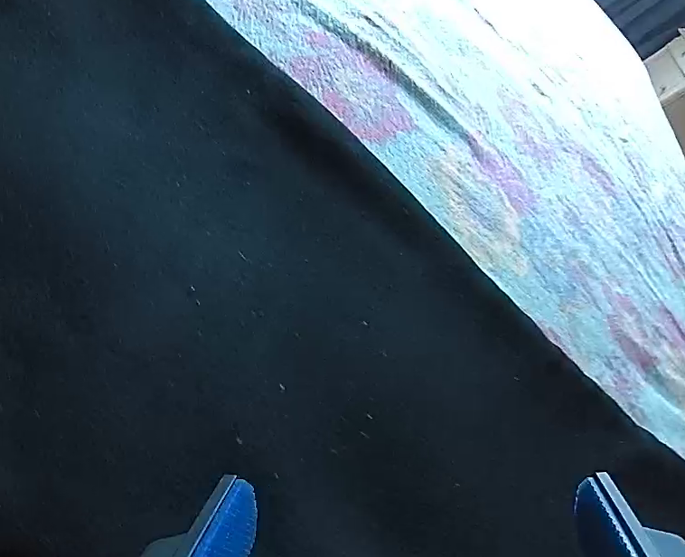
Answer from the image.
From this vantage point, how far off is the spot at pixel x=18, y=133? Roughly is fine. roughly 0.17 m
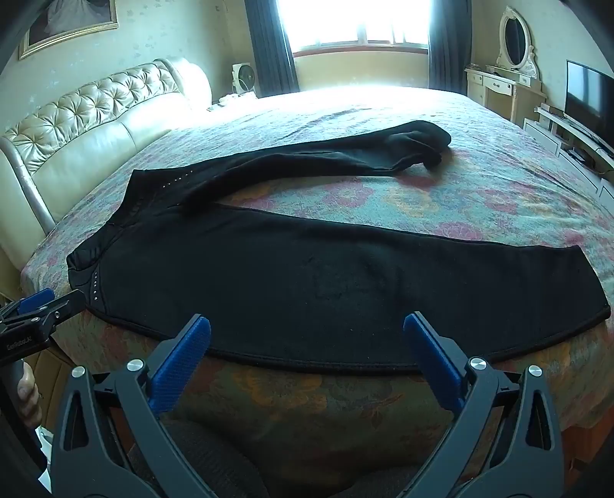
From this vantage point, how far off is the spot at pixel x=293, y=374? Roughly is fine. roughly 0.17 m
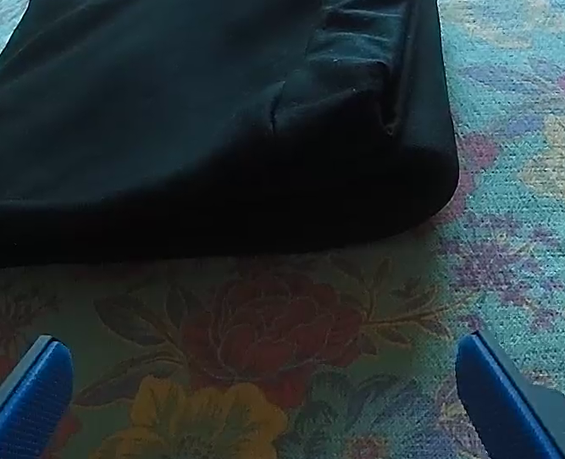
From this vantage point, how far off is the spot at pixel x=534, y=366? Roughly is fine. roughly 0.16 m
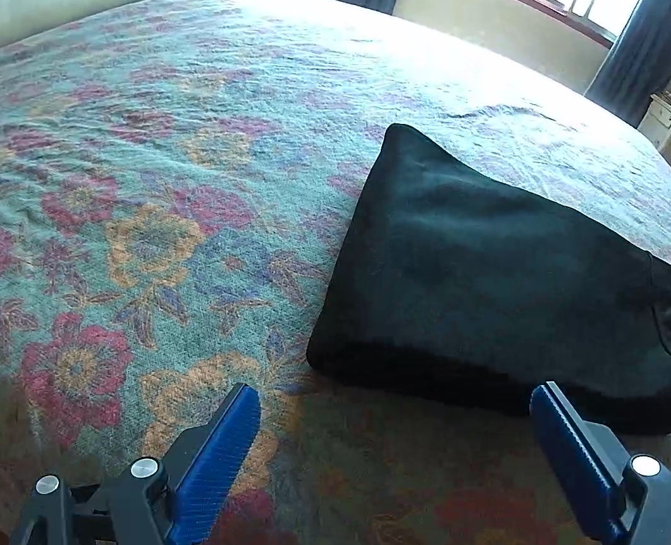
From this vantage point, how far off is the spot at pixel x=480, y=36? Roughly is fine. roughly 2.53 m
